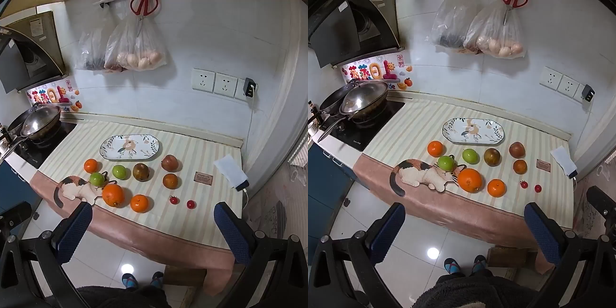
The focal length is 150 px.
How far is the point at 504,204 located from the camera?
46.1 cm

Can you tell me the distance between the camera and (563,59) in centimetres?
38.0

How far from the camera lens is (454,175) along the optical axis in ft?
1.724

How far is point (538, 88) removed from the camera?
21.26 inches

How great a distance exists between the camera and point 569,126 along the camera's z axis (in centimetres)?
60.1

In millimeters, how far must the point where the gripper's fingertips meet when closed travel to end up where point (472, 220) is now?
349

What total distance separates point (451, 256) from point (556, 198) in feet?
3.018

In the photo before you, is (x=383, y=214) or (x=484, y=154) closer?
(x=484, y=154)

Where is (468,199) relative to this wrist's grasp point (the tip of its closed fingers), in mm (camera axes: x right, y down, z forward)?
(20, 114, 342)

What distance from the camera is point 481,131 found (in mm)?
655

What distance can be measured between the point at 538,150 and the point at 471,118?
363mm

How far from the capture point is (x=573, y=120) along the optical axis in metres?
0.568

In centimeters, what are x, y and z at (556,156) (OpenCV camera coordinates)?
(44.4, 0.7, 57.9)

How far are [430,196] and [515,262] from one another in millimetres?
811

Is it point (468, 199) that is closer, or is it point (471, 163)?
point (468, 199)

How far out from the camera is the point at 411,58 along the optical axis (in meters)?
0.618

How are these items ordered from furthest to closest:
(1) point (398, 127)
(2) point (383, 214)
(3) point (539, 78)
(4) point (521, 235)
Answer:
(2) point (383, 214) → (1) point (398, 127) → (3) point (539, 78) → (4) point (521, 235)

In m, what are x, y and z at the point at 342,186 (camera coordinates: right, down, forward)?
(-1.245, 0.317, 1.107)

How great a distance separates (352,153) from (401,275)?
1.013 metres

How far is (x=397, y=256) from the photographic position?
0.899 metres

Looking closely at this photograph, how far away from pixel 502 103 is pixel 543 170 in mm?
376

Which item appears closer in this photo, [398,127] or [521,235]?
[521,235]

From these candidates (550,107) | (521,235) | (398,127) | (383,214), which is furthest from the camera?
(383,214)

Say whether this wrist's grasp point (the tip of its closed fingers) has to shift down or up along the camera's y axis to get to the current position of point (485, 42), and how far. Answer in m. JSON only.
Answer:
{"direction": "up", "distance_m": 0.438}

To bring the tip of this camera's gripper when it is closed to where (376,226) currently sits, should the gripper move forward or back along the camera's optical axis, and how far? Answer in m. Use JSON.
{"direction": "back", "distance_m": 0.052}

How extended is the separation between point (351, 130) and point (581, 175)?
134.3cm

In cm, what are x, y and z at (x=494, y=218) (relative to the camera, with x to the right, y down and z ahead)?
(10.6, 21.0, 43.3)
